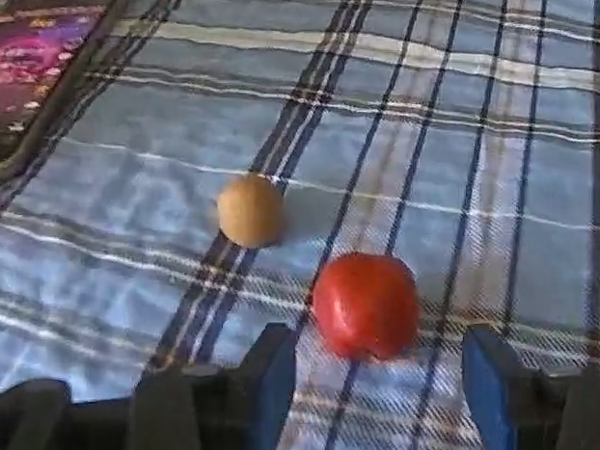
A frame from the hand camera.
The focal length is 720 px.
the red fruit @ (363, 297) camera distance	0.191m
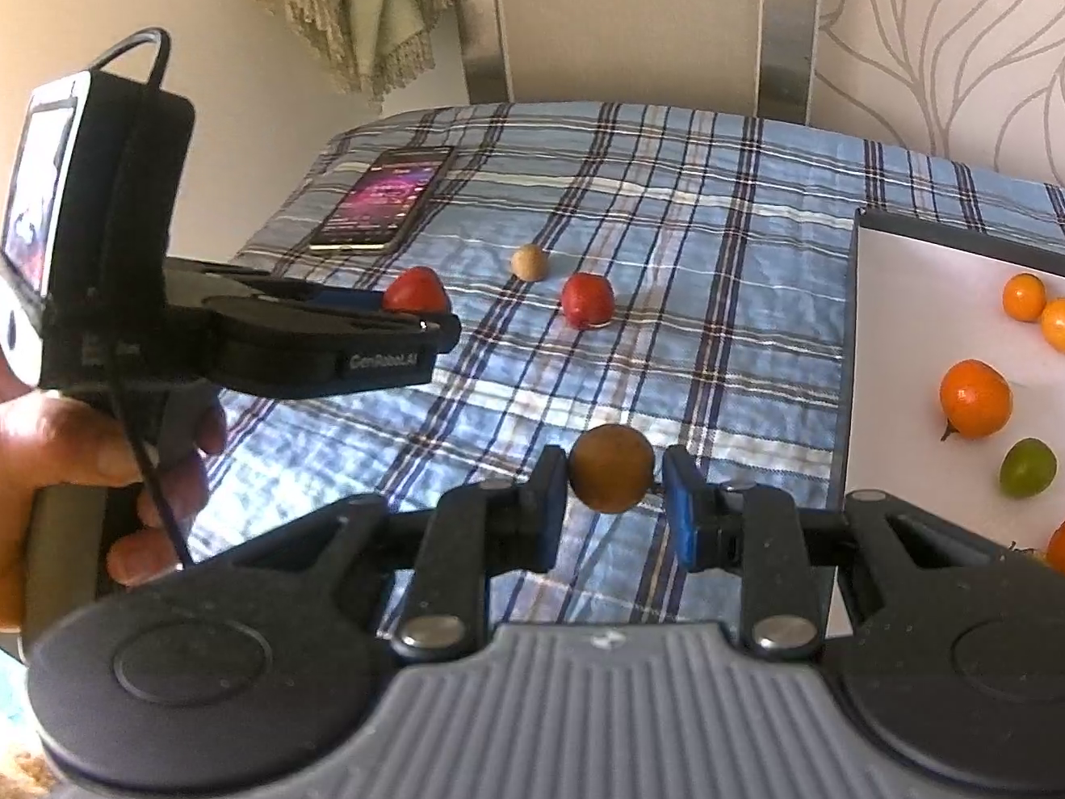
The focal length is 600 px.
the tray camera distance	0.346m
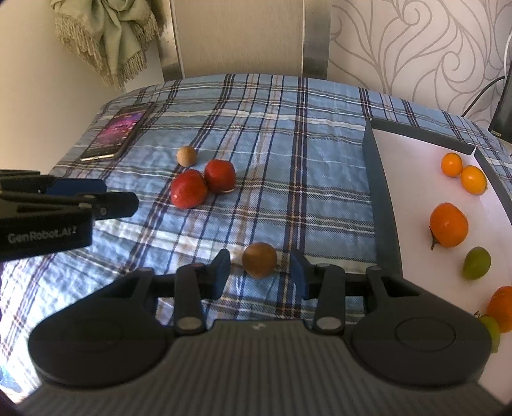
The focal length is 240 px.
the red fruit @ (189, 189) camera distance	0.194m
